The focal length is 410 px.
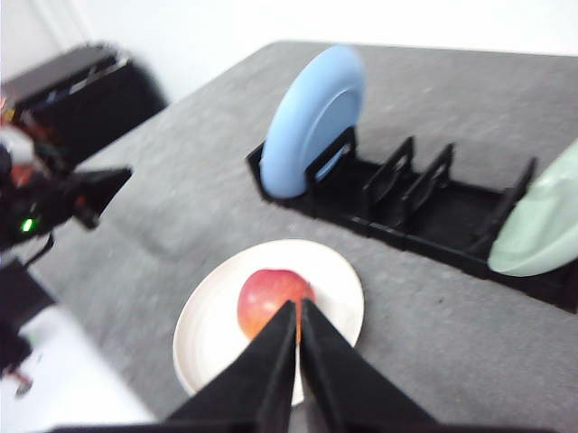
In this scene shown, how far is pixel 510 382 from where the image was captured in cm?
33.7

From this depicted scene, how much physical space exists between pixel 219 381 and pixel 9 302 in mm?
657

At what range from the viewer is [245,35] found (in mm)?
1165

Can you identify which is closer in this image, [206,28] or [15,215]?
[15,215]

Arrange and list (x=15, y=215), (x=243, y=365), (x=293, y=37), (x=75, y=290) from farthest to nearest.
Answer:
(x=293, y=37)
(x=75, y=290)
(x=15, y=215)
(x=243, y=365)

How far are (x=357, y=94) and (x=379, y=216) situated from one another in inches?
6.10

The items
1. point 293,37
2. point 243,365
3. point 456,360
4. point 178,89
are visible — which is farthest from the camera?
point 178,89

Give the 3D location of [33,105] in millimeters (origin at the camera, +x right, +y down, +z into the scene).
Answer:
(-973, -409, 1517)

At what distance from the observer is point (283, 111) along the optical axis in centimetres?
43.5

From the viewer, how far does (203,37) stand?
4.245 feet

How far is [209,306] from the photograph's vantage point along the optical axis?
18.24 inches

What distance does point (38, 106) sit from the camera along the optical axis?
59.43 inches

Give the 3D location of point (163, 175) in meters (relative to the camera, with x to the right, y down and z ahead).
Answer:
(-0.239, -0.071, 0.731)

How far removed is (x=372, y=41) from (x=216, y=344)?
745 mm

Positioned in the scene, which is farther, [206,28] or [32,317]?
[206,28]

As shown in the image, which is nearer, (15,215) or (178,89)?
(15,215)

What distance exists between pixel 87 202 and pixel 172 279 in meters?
0.14

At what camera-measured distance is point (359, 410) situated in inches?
2.71

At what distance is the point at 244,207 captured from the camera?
0.60 m

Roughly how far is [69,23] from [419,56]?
68.06 inches

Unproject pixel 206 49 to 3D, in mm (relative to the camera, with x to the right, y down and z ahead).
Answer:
(-293, -539, 1327)

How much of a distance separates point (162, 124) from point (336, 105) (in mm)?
543

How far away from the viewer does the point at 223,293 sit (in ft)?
1.55
